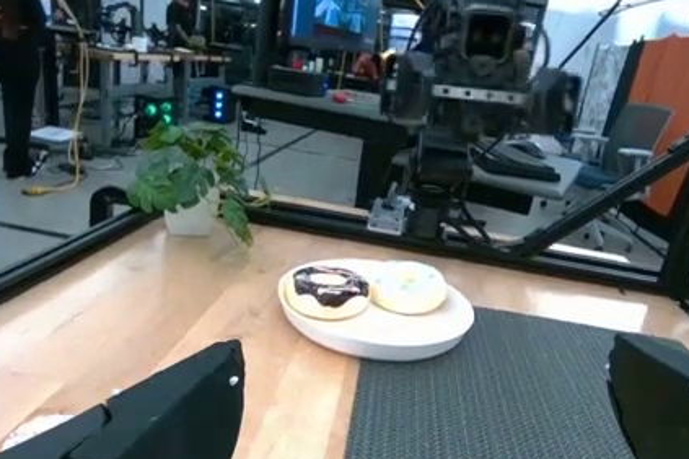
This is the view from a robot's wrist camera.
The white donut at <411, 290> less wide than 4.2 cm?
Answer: No
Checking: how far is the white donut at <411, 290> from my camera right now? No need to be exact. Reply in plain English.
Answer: Maybe 53 cm.
